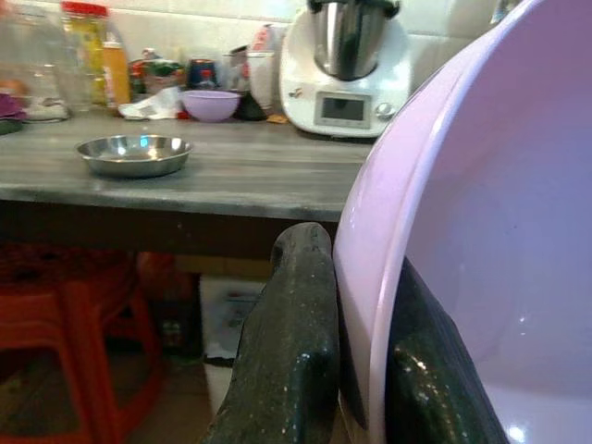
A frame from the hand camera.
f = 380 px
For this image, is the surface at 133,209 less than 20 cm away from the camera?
No
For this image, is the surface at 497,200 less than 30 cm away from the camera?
Yes
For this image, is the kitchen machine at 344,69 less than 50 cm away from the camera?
No
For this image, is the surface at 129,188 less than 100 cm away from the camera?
Yes
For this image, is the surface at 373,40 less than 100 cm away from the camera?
Yes
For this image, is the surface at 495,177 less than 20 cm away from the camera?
Yes
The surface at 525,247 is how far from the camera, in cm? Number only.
13.3
